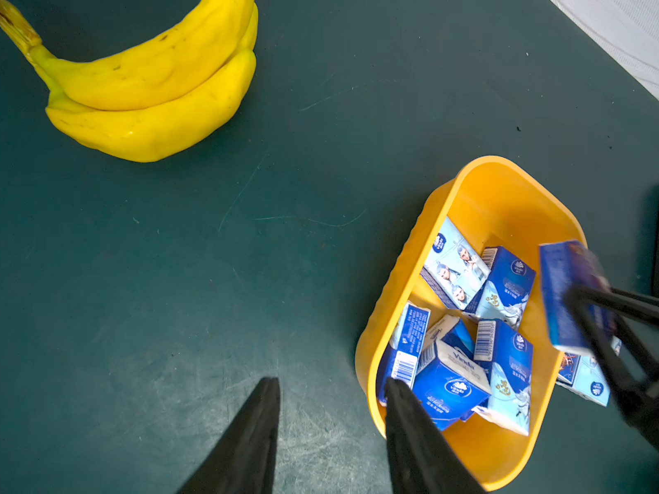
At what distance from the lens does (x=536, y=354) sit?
0.260m

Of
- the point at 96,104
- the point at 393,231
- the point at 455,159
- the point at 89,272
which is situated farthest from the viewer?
the point at 455,159

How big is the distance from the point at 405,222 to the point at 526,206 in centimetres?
11.9

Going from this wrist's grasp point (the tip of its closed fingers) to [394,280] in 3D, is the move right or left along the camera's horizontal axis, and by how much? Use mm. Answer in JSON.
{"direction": "right", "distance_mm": 56}

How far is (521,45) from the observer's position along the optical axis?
13.26 inches

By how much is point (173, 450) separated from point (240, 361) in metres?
0.078

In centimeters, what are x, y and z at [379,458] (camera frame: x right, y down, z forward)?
(4.7, 18.6, 26.4)

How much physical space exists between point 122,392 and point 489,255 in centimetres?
35.3

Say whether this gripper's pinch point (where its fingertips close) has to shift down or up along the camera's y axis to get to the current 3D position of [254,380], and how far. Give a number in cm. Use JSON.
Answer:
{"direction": "down", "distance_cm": 6.0}

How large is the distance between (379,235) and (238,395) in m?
0.185

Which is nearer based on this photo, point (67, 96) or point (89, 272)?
point (67, 96)

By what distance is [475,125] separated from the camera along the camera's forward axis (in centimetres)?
31.3

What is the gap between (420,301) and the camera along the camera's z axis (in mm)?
284

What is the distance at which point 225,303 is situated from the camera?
240 millimetres

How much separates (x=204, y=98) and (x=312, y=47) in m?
0.135

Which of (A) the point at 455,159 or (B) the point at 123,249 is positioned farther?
(A) the point at 455,159

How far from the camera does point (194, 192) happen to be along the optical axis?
0.787 ft

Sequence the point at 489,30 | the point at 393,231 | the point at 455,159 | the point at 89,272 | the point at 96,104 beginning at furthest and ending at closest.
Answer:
the point at 489,30 > the point at 455,159 > the point at 393,231 > the point at 89,272 > the point at 96,104

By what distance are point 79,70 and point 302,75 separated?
17.0 cm

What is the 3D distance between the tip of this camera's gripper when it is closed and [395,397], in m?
0.021

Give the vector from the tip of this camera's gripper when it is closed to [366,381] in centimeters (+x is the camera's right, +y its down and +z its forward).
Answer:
(2.5, 4.2, 10.3)

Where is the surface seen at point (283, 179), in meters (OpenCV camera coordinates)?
(-0.042, -0.059, 0.258)

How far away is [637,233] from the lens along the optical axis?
367mm

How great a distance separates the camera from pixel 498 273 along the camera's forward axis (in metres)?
0.277

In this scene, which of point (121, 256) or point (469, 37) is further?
point (469, 37)

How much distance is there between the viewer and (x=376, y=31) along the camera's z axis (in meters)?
0.290

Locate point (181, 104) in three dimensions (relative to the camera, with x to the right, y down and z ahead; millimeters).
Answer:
(-103, -94, 194)
